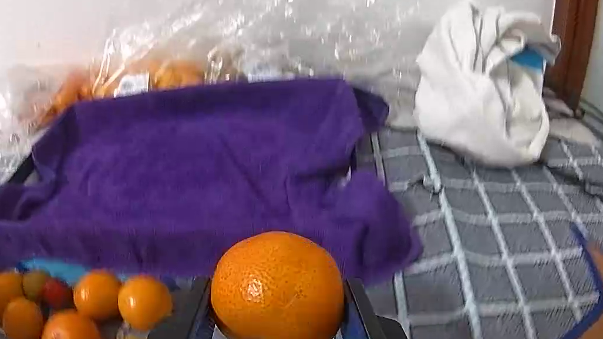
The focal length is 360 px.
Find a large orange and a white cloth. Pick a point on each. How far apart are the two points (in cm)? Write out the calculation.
Large orange: pixel (278, 298), depth ≈ 9.8 cm
White cloth: pixel (480, 104), depth ≈ 24.9 cm
Offset in the image plane ≈ 19.0 cm
Depth offset = 24.9 − 9.8 = 15.1 cm
Distance = √(offset in the image plane² + depth offset²) = √(19.0² + 15.1²) = 24.3 cm
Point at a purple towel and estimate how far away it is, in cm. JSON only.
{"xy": [151, 181], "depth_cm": 30.8}
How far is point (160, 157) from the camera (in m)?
0.335
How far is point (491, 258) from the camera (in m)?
0.207
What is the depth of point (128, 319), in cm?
19.4
